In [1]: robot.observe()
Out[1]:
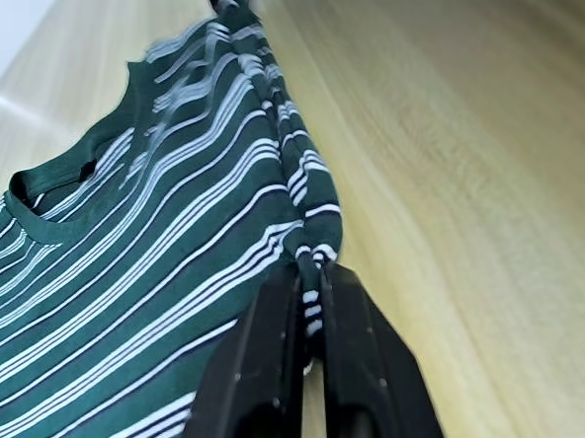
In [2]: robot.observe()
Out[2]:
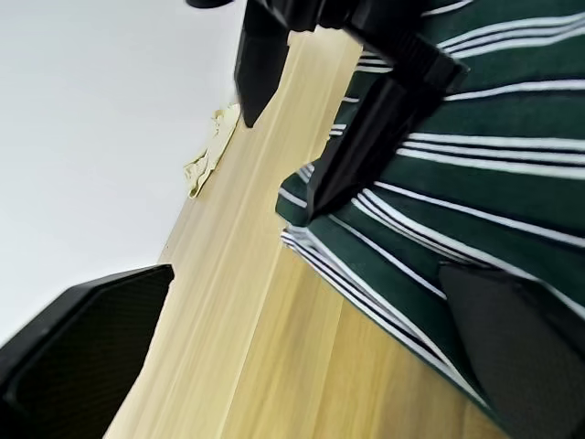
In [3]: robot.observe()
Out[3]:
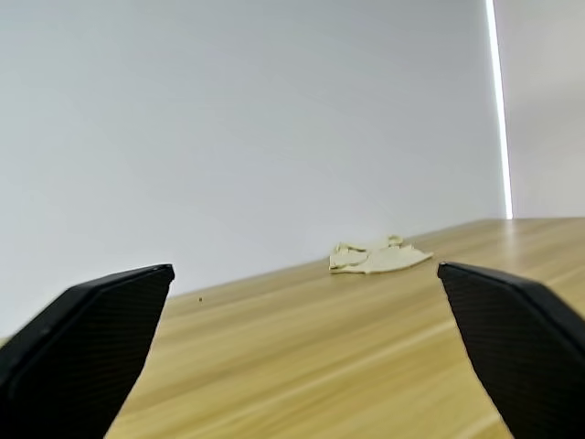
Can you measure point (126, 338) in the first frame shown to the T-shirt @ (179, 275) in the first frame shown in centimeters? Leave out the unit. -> 3.5
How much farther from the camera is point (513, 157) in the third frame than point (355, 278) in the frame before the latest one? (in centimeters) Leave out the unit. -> 72.0
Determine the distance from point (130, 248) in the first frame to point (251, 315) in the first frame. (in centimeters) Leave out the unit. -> 11.1
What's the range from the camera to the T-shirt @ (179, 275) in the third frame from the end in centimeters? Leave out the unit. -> 12.5
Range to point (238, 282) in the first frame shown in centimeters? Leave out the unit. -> 11.1
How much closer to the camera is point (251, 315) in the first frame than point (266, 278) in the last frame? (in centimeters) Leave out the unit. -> 56.7
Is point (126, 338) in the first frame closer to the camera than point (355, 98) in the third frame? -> yes
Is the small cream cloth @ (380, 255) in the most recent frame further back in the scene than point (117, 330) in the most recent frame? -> yes
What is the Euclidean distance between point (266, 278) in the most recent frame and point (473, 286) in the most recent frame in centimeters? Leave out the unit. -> 57.6
